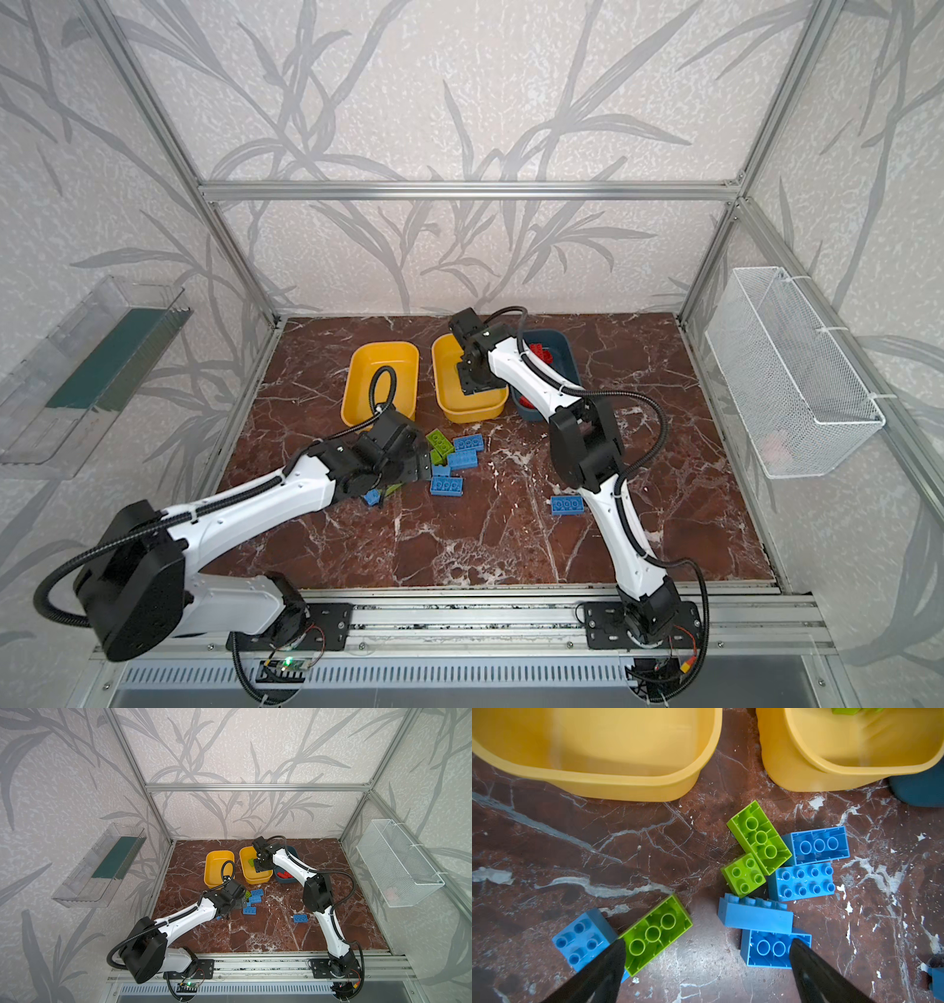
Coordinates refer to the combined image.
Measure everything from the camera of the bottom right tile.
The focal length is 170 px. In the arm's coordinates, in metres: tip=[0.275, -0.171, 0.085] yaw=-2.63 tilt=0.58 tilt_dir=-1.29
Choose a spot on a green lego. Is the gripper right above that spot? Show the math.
Green lego: pixel (657, 934)
Where the gripper would land: (694, 915)
Error right in the picture ≈ -0.034 m
Error up in the picture ≈ -0.010 m
Picture right, in the arm's axes = (cos(yaw), sin(yaw)) = (cos(-2.63), sin(-2.63)) = (-0.872, -0.490)
Picture up, in the arm's axes = (-sin(yaw), cos(yaw)) = (0.490, -0.872)
Move = error right · picture right + error up · picture up = -0.034 · (-0.872, -0.490) + (-0.010) · (0.490, -0.872) = (0.025, 0.025) m
Goal = tip + move = (0.275, -0.171) + (0.025, 0.025) = (0.300, -0.146) m
Distance to move = √(0.025² + 0.025²) = 0.035 m
Lined up (within 0.02 m)? 0.035 ≥ 0.02, so no
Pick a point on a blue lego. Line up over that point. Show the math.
Blue lego: pixel (768, 947)
Where the gripper would land: (694, 915)
Error right in the picture ≈ 0.070 m
Error up in the picture ≈ -0.025 m
Picture right, in the arm's axes = (cos(yaw), sin(yaw)) = (cos(-2.63), sin(-2.63)) = (-0.872, -0.490)
Picture up, in the arm's axes = (-sin(yaw), cos(yaw)) = (0.490, -0.872)
Move = error right · picture right + error up · picture up = 0.070 · (-0.872, -0.490) + (-0.025) · (0.490, -0.872) = (-0.073, -0.013) m
Goal = tip + move = (0.275, -0.171) + (-0.073, -0.013) = (0.202, -0.184) m
Distance to move = √((-0.073)² + (-0.013)²) = 0.074 m
Lined up before the move (within 0.02 m)? 0.074 ≥ 0.02, so no
